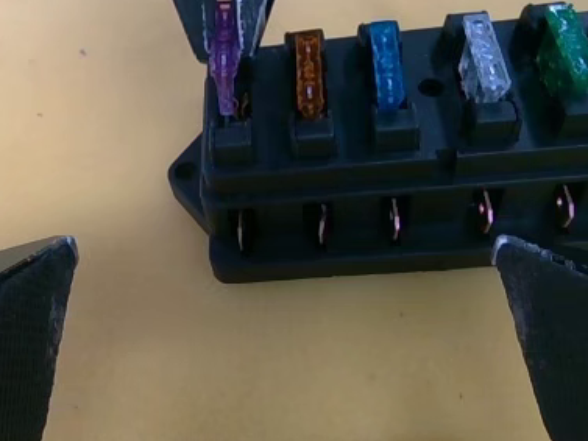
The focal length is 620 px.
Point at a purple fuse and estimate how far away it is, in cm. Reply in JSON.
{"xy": [228, 55], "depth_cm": 10.7}
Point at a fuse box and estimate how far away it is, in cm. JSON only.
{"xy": [453, 170], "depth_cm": 11.2}
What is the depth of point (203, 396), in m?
0.12
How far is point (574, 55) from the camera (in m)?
0.11
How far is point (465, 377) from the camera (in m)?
0.11
